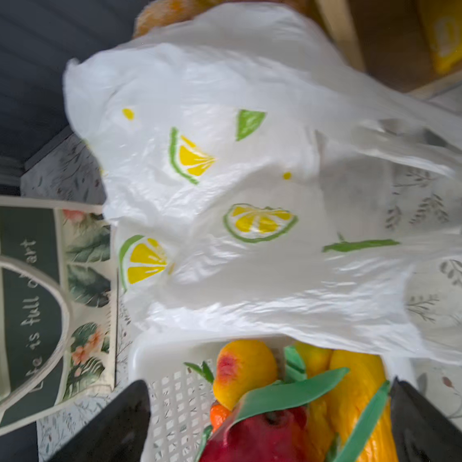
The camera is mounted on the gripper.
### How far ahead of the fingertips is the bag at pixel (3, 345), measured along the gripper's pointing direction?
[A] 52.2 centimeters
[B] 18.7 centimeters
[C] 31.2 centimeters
B

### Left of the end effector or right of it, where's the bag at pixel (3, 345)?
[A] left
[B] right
A

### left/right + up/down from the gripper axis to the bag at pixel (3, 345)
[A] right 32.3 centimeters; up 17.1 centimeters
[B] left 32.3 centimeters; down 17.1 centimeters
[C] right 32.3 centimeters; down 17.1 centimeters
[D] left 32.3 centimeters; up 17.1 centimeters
B

